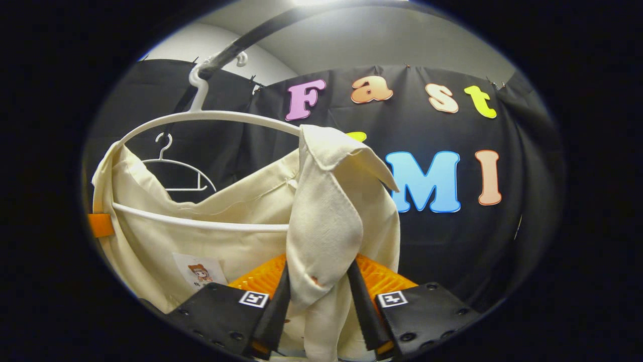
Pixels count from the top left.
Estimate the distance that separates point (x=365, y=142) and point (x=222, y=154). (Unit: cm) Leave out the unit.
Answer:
83.5
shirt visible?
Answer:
yes
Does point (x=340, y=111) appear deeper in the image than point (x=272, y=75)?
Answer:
no
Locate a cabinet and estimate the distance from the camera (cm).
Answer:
not in view
